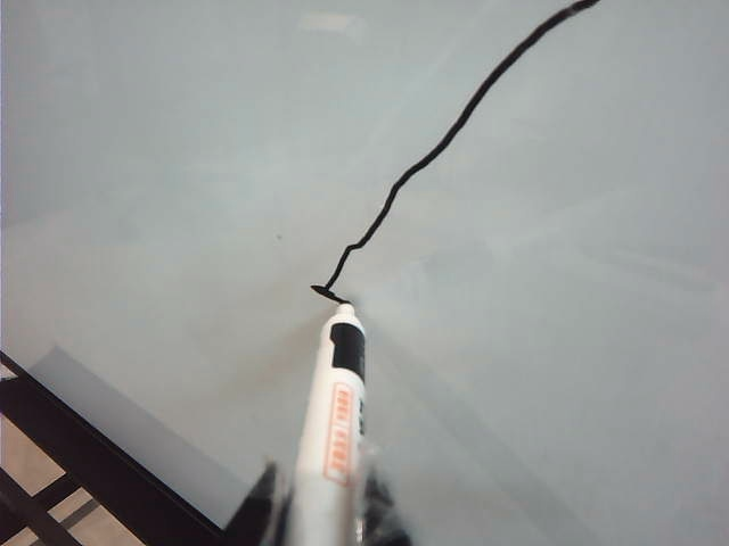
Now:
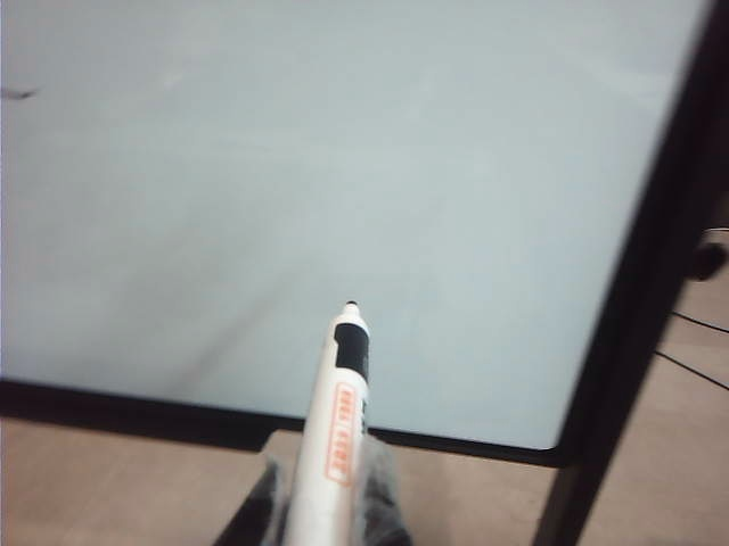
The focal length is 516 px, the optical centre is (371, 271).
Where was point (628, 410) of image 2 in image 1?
out of view
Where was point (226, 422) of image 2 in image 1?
out of view
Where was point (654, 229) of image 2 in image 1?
out of view
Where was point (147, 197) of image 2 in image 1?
out of view
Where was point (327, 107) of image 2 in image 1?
out of view
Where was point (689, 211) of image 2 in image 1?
out of view
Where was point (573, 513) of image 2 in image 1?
out of view
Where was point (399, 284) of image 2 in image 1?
out of view
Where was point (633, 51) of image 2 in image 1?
out of view
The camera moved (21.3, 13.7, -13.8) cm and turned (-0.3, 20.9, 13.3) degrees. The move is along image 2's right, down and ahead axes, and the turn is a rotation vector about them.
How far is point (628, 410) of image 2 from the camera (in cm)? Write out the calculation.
Match in image 1: out of view, so can't triangulate
Depth by eye: about 34.3 cm
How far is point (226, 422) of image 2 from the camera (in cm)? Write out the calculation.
Match in image 1: out of view, so can't triangulate
Depth by eye: about 41.9 cm
